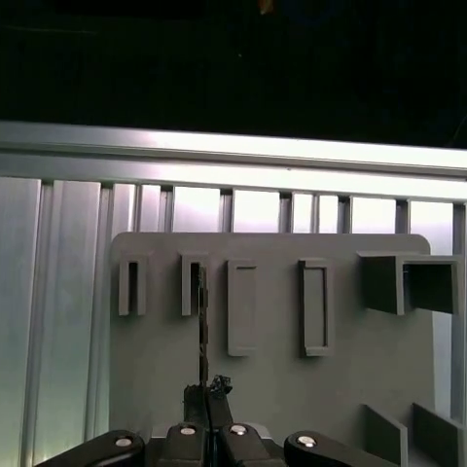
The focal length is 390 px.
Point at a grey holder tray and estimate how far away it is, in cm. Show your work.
Position in the image: (321, 328)
Edge pixels: (111, 348), (432, 350)
Size in pixels = √((432 − 111)² + (350 − 348)²) = 321 px
Real size ≈ 20.6 cm
Distance from the camera = focal length × real size ÷ size in pixels = 390 × 20.6 ÷ 321 = 25.0 cm
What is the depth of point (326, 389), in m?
0.24
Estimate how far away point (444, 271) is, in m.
0.22
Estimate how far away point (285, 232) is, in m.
0.26
